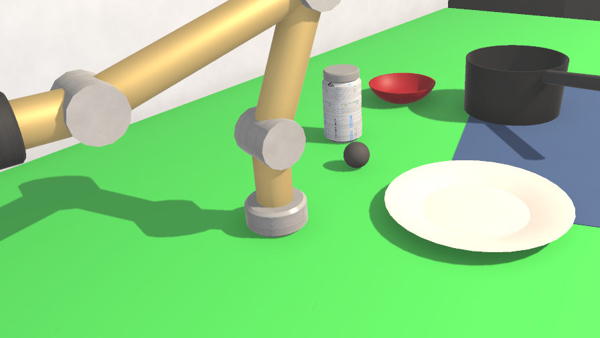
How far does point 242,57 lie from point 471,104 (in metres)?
0.519

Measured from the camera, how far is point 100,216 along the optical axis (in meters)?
0.774

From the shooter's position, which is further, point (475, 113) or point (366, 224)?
point (475, 113)

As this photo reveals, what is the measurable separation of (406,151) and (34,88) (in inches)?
24.36

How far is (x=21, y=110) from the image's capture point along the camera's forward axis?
499mm

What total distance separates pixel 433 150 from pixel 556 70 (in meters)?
0.246

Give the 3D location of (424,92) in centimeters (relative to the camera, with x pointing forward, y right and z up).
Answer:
(105.1, 23.2, 14.3)

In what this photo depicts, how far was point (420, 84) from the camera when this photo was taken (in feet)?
3.705

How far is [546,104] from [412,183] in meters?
0.334

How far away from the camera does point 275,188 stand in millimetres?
684

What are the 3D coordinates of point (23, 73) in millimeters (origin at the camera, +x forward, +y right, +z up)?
(910, -448, 154)

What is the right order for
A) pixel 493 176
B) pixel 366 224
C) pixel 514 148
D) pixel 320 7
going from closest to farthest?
pixel 320 7
pixel 366 224
pixel 493 176
pixel 514 148

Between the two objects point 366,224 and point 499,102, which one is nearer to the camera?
point 366,224

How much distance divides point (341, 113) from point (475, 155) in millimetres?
219

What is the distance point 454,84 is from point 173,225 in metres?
0.695

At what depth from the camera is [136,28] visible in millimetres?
1041

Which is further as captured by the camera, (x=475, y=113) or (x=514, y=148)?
(x=475, y=113)

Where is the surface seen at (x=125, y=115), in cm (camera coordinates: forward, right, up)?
(54.0, -16.7, 5.2)

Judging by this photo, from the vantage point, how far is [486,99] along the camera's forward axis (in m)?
0.964

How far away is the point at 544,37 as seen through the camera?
1453 millimetres

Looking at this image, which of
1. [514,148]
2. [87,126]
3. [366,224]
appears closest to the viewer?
[87,126]

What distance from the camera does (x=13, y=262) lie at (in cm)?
68.6

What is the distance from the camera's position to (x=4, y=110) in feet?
1.581
